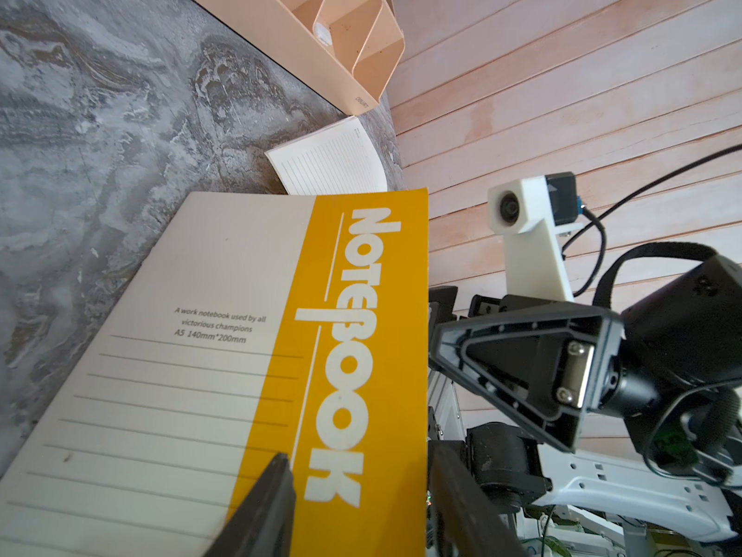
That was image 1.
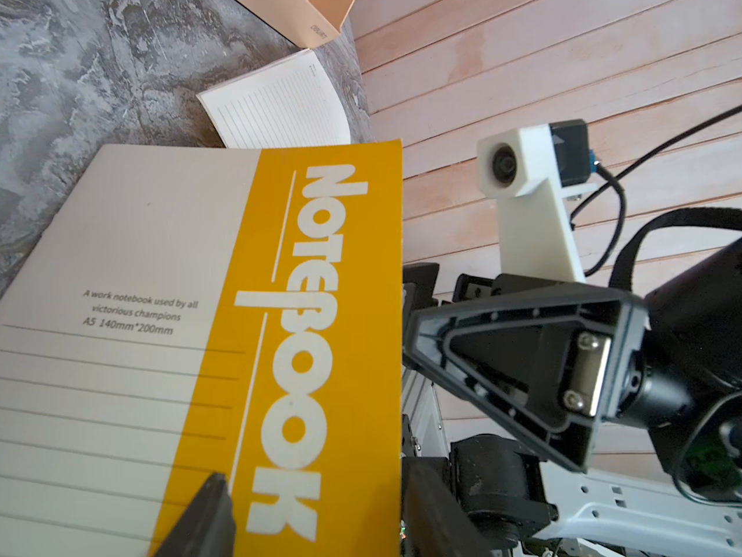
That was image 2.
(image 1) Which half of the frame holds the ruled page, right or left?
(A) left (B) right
(A)
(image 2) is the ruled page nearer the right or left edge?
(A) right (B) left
(B)
